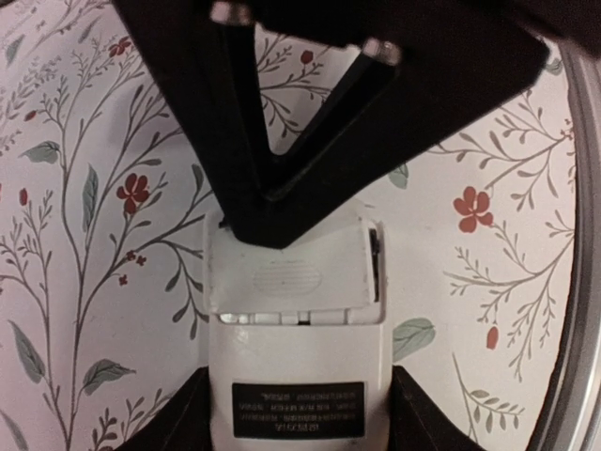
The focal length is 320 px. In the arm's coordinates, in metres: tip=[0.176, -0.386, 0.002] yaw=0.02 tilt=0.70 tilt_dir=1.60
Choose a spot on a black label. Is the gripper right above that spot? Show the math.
Black label: at (315, 411)
Spot straight below the gripper: (298, 383)
Error right in the picture ≈ 0.005 m
Error up in the picture ≈ -0.004 m
Picture right, in the arm's axes = (cos(yaw), sin(yaw)) = (cos(0.02), sin(0.02)) = (1.000, 0.020)
Picture up, in the arm's axes = (-sin(yaw), cos(yaw)) = (-0.020, 1.000)
Move = error right * picture right + error up * picture up = 0.005 * (1.000, 0.020) + (-0.004) * (-0.020, 1.000) = (0.005, -0.004) m
Target = tip + move = (0.176, -0.386) + (0.005, -0.004) = (0.181, -0.390) m
Length of the move = sqrt(0.005^2 + (-0.004)^2) = 0.006 m
Lined up (within 0.02 m)? 0.006 < 0.02, so yes
